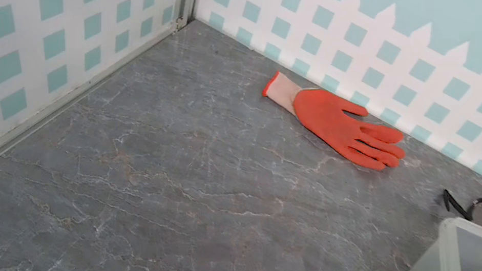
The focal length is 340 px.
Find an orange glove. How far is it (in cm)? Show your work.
Location: (362, 141)
Opposite edges: (272, 78), (398, 162)
Span in pixels = √((398 − 272)² + (162 − 78)²) = 151 px
Physical span ≈ 21.8 cm
Distance = focal length × physical span / span in pixels = 340 × 21.8 / 151 = 49.1 cm
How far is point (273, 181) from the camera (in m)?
0.41
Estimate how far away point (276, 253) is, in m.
0.35
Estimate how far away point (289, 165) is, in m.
0.44
